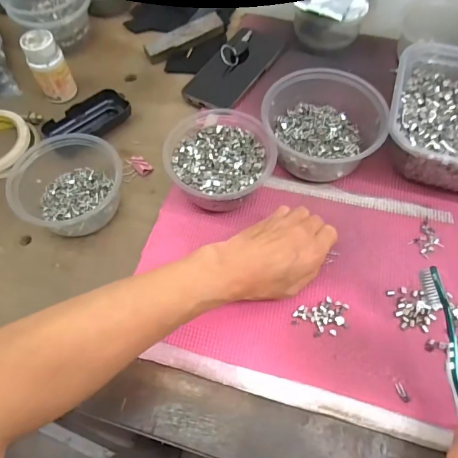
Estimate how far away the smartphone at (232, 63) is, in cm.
55.3
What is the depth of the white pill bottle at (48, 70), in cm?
51.6
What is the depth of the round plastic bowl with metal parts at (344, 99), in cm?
46.3
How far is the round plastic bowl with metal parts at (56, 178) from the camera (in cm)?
44.3
